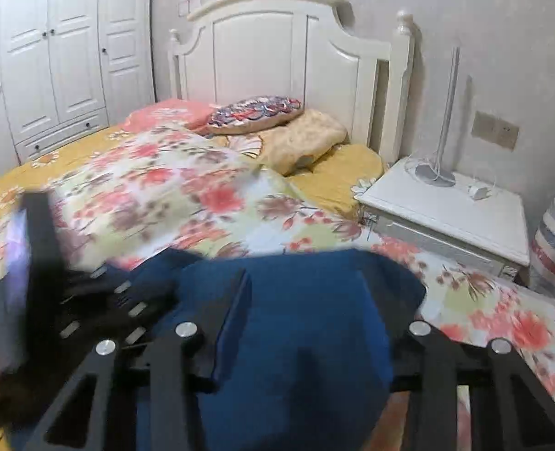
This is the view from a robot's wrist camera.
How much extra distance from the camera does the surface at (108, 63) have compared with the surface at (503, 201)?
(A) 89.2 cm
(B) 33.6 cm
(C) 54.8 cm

A

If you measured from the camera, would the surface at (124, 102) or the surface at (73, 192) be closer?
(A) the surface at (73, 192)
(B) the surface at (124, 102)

A

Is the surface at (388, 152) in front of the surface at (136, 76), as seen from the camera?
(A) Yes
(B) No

A

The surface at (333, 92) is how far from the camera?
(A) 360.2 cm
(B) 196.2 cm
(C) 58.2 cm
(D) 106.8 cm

D

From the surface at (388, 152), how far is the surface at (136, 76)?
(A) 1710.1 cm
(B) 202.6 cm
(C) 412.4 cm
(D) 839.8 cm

B

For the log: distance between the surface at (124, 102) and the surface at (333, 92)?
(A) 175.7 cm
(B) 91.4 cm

A

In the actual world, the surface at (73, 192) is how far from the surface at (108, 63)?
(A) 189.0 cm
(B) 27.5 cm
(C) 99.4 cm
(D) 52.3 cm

A

